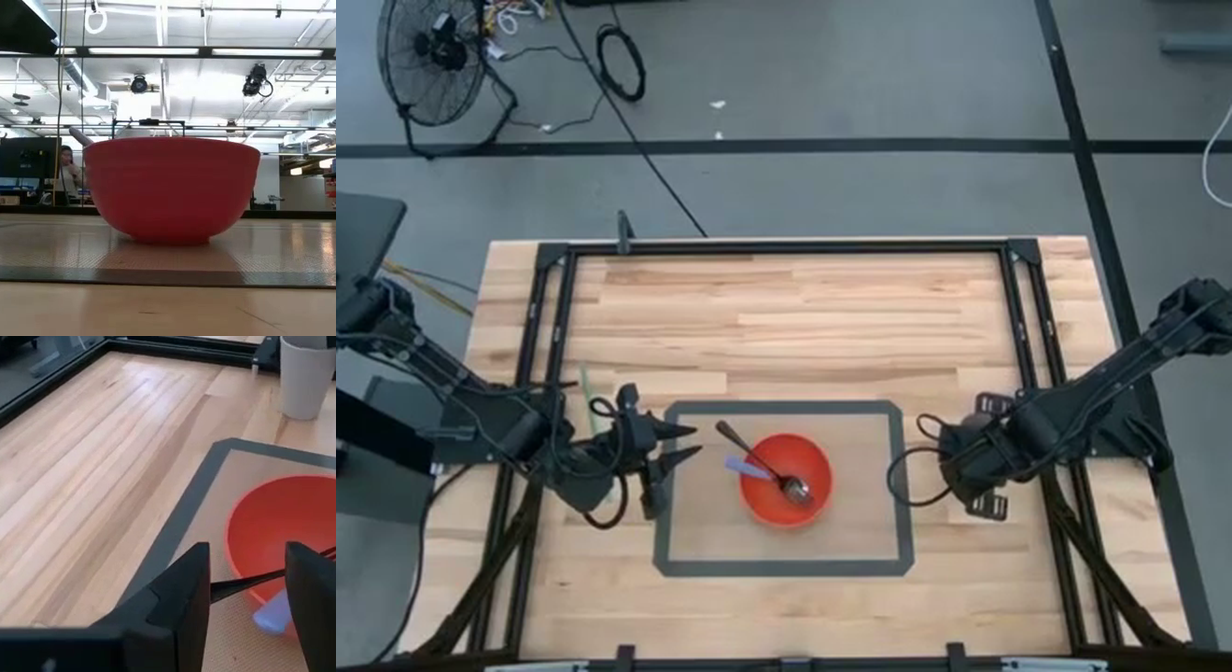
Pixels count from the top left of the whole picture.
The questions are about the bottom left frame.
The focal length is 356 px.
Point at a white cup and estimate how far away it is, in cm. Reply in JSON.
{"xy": [304, 374], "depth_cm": 46.9}
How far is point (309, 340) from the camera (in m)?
0.51
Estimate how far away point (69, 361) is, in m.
0.65
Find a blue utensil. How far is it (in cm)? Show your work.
Position in the image: (272, 616)
Endpoints: (267, 603), (286, 625)
Apparent size = √((286 - 267)² + (625 - 603)²) = 29 px
True size ≈ 1.7 cm
Depth = focal length · true size / apparent size = 356 · 1.7 / 29 = 20.9 cm
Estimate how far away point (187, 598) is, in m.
0.07
